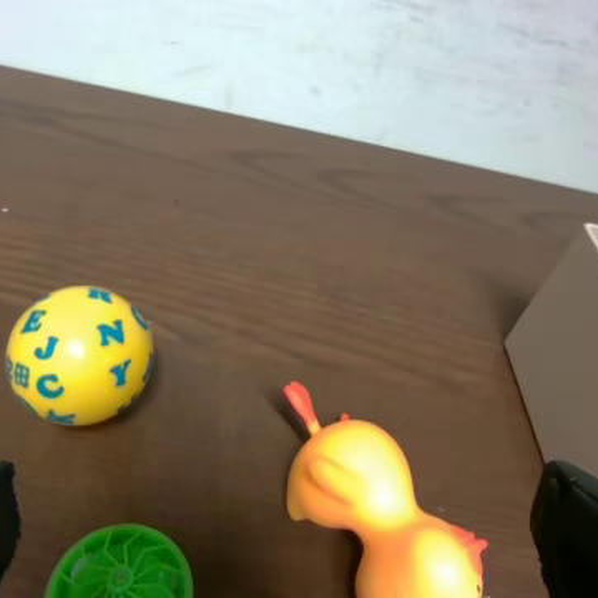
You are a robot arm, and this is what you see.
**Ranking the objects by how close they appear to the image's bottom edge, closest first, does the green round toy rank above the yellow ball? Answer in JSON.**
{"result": "yes"}

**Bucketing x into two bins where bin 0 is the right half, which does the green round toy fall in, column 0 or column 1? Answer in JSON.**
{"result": "column 1"}

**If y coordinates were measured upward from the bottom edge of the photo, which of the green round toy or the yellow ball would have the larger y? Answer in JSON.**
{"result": "the yellow ball"}

